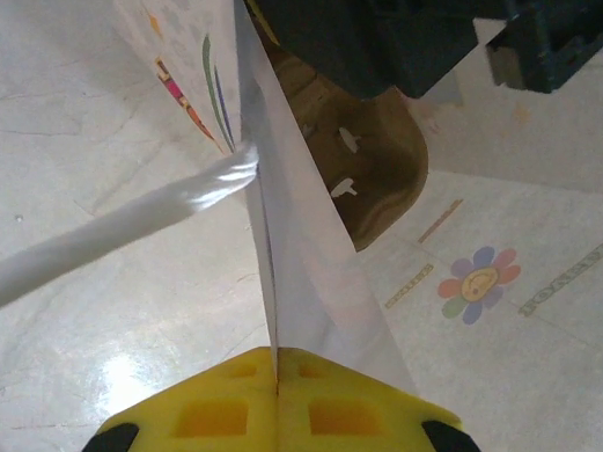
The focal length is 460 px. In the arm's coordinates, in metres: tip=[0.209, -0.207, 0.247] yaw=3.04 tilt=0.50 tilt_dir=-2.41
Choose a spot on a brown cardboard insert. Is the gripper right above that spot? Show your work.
Brown cardboard insert: pixel (374, 158)
Where the gripper would land: (159, 225)
Gap right in the image ≈ 0.135 m
Gap up in the image ≈ 0.043 m
Image right, in the arm's axes = (cos(yaw), sin(yaw)) = (cos(3.04), sin(3.04)) = (-0.995, 0.101)
Image up, in the arm's axes = (-sin(yaw), cos(yaw)) = (-0.101, -0.995)
Move = gap right * image right + gap up * image up = 0.135 * (-0.995, 0.101) + 0.043 * (-0.101, -0.995) = (-0.139, -0.029) m
Goal = tip + move = (0.209, -0.207) + (-0.139, -0.029) = (0.070, -0.236) m
Length of the move = sqrt((-0.139)^2 + (-0.029)^2) = 0.142 m
Lined up (within 0.02 m)? 0.142 >= 0.02, so no
